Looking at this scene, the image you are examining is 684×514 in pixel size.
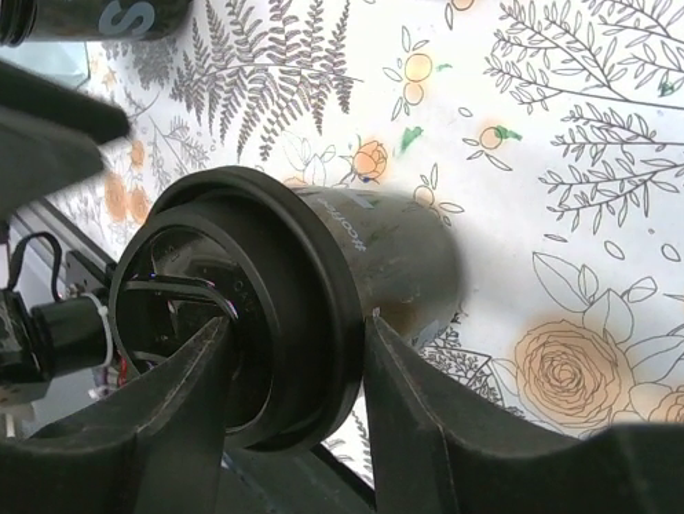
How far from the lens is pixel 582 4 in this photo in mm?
175

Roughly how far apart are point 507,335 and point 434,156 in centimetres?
7.5

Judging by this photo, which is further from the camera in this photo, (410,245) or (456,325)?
(456,325)

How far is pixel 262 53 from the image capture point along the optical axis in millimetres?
280

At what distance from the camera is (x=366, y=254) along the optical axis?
0.549 ft

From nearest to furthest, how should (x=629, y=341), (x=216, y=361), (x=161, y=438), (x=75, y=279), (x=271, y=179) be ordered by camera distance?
(x=161, y=438)
(x=216, y=361)
(x=271, y=179)
(x=629, y=341)
(x=75, y=279)

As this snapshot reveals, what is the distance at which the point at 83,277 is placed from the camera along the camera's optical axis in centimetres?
48.2

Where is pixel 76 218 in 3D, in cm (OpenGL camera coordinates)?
(-25.0, 3.6, -49.2)

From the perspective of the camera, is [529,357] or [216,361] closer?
[216,361]

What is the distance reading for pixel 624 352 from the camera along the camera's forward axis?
0.182 metres

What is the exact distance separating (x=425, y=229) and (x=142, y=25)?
0.210 meters

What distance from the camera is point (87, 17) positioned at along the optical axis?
0.271 m

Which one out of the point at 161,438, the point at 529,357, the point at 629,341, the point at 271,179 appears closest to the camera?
the point at 161,438

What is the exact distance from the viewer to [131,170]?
1.312 ft

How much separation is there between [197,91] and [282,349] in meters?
0.241

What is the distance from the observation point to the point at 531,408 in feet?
0.681

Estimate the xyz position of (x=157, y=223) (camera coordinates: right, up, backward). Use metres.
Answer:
(-0.052, 0.009, -0.151)

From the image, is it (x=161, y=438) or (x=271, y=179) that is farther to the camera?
(x=271, y=179)

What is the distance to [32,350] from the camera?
38.7 cm

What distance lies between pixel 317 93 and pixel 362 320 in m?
0.150

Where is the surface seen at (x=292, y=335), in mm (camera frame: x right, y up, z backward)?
(-12, -19, -132)

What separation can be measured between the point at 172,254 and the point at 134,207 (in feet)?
0.899
